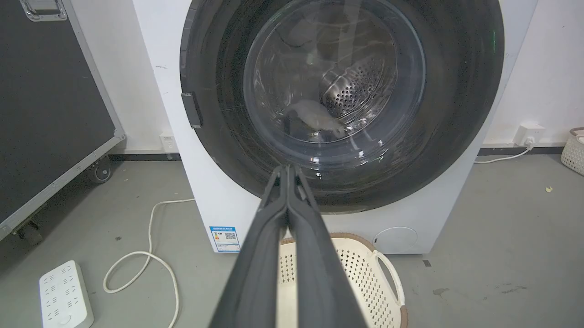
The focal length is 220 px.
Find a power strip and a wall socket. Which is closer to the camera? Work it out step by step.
Power strip: pixel (65, 308), depth: about 52.4 cm
Wall socket: pixel (532, 130), depth: about 92.9 cm
Comparison: 52.4 < 92.9
Answer: power strip
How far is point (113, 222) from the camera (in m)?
0.809
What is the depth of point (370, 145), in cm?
45.0
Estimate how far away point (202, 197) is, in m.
0.525
